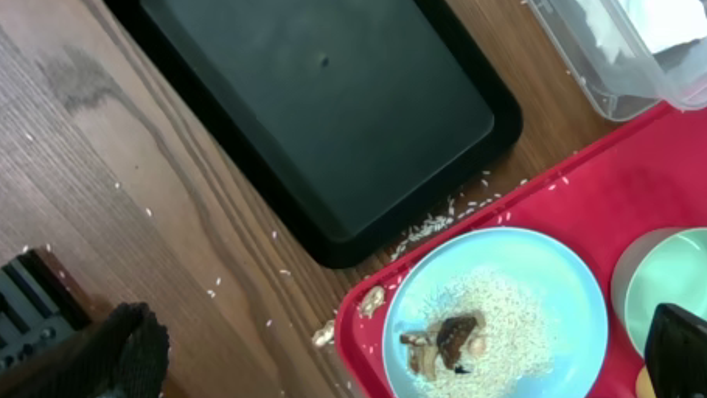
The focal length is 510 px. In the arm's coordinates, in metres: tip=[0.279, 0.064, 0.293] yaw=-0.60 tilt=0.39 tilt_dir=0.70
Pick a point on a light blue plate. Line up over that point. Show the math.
Light blue plate: pixel (515, 251)
Spot straight below the gripper: (363, 162)
Error right in the picture ≈ 0.124 m
Error up in the picture ≈ -0.073 m
Picture right, in the arm's axes = (cos(yaw), sin(yaw)) = (cos(-0.60), sin(-0.60)) = (0.825, -0.565)
Picture up, in the arm's axes = (-sin(yaw), cos(yaw)) = (0.565, 0.825)
Move = error right × picture right + error up × picture up = 0.124 × (0.825, -0.565) + (-0.073) × (0.565, 0.825) = (0.061, -0.130) m
New position = tip + move = (0.279, 0.064) + (0.061, -0.130) = (0.340, -0.066) m
Distance to move = √(0.061² + (-0.130)²) = 0.144 m
Already lined up (within 0.02 m)? 0.144 ≥ 0.02, so no
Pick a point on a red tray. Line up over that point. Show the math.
Red tray: pixel (693, 168)
Spot straight below the gripper: (363, 162)
Error right in the picture ≈ 0.283 m
Error up in the picture ≈ -0.006 m
Picture right, in the arm's axes = (cos(yaw), sin(yaw)) = (cos(-0.60), sin(-0.60)) = (0.825, -0.565)
Picture up, in the arm's axes = (-sin(yaw), cos(yaw)) = (0.565, 0.825)
Move = error right × picture right + error up × picture up = 0.283 × (0.825, -0.565) + (-0.006) × (0.565, 0.825) = (0.230, -0.165) m
New position = tip + move = (0.279, 0.064) + (0.230, -0.165) = (0.509, -0.101) m
Distance to move = √(0.230² + (-0.165)²) = 0.283 m
Already lined up (within 0.02 m)? 0.283 ≥ 0.02, so no
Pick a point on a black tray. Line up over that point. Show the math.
Black tray: pixel (275, 2)
Spot straight below the gripper: (363, 162)
Error right in the picture ≈ -0.067 m
Error up in the picture ≈ 0.125 m
Picture right, in the arm's axes = (cos(yaw), sin(yaw)) = (cos(-0.60), sin(-0.60)) = (0.825, -0.565)
Picture up, in the arm's axes = (-sin(yaw), cos(yaw)) = (0.565, 0.825)
Move = error right × picture right + error up × picture up = -0.067 × (0.825, -0.565) + 0.125 × (0.565, 0.825) = (0.015, 0.141) m
New position = tip + move = (0.279, 0.064) + (0.015, 0.141) = (0.294, 0.205) m
Distance to move = √(0.015² + 0.141²) = 0.142 m
Already lined up (within 0.02 m)? 0.142 ≥ 0.02, so no
